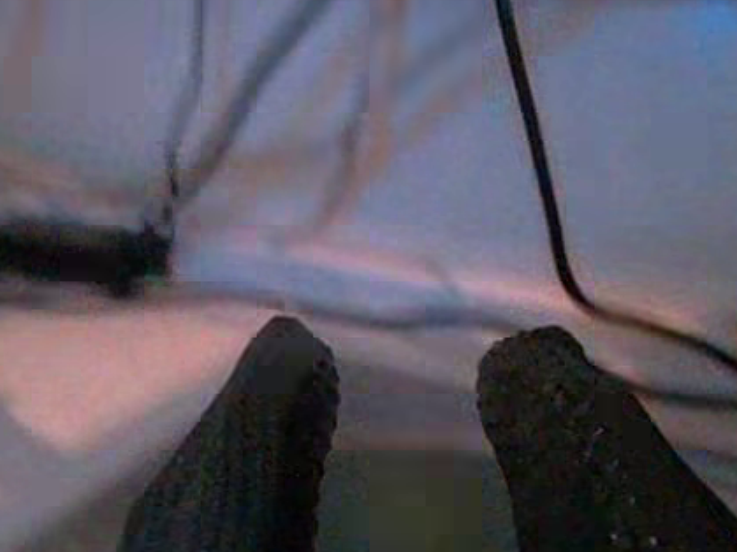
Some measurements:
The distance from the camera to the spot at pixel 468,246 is 39.9 centimeters.
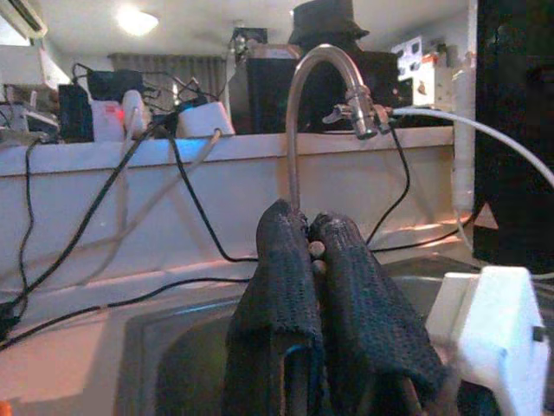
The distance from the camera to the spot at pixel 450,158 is 71.3 centimeters.
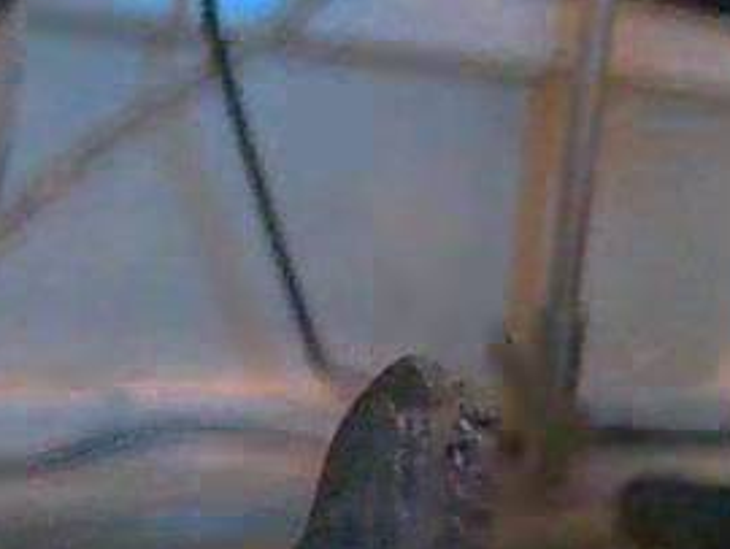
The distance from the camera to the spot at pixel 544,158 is 55.4 centimeters.
